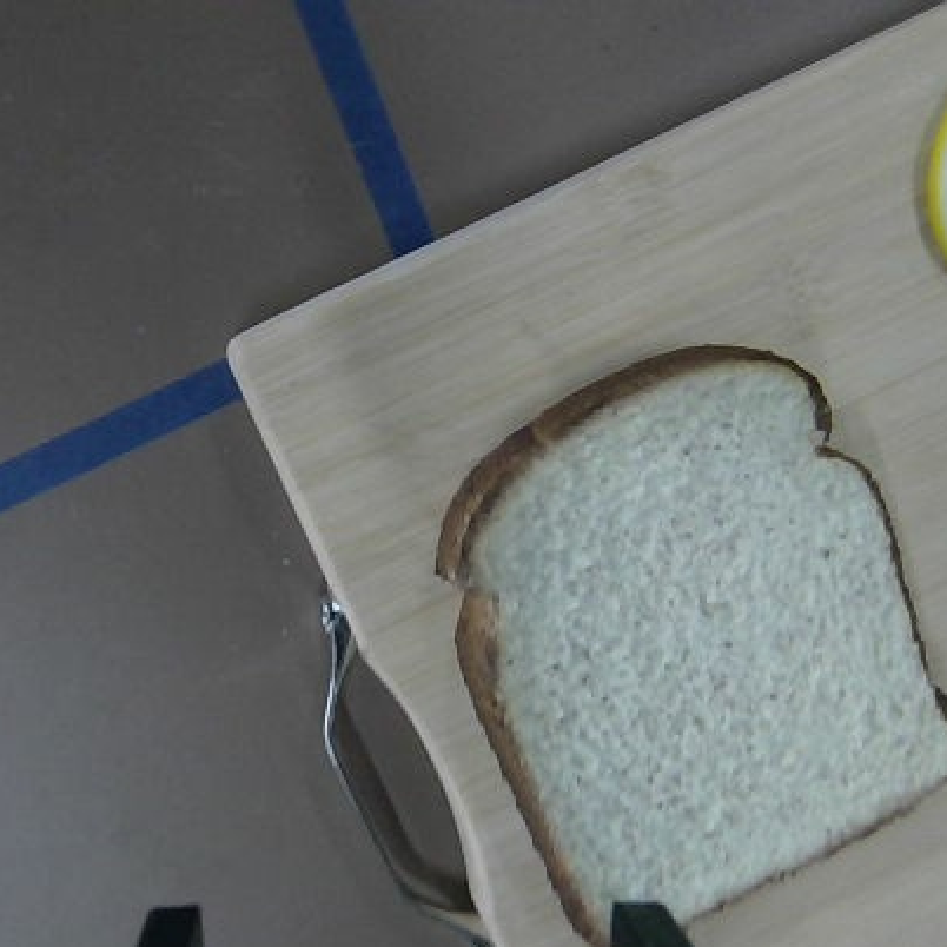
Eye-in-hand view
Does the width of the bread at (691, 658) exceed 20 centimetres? No.
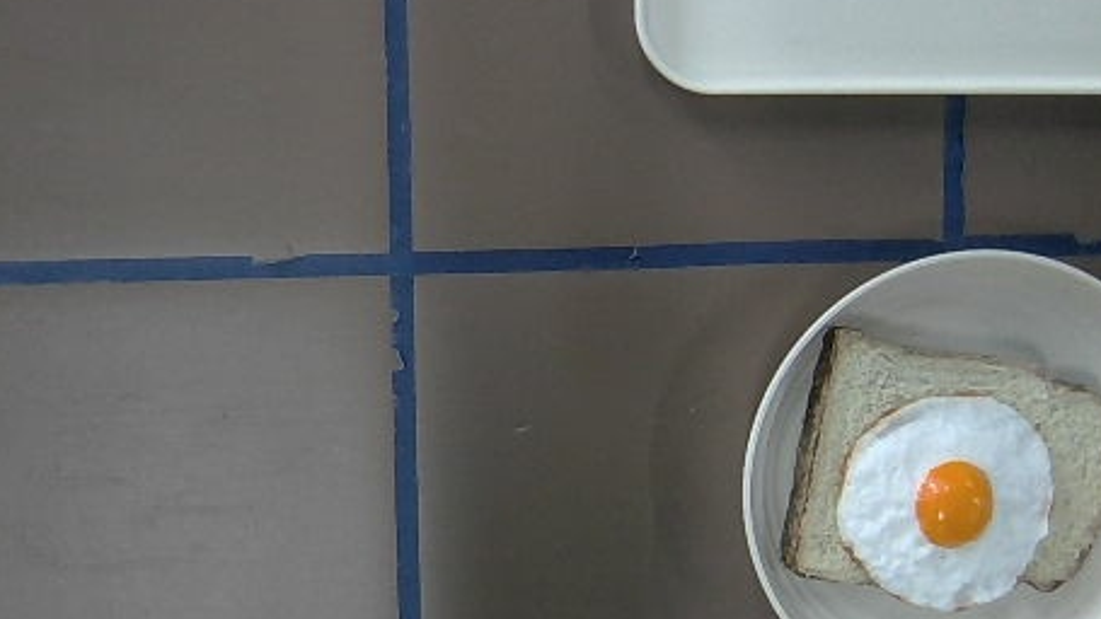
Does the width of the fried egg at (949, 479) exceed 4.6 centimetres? Yes.
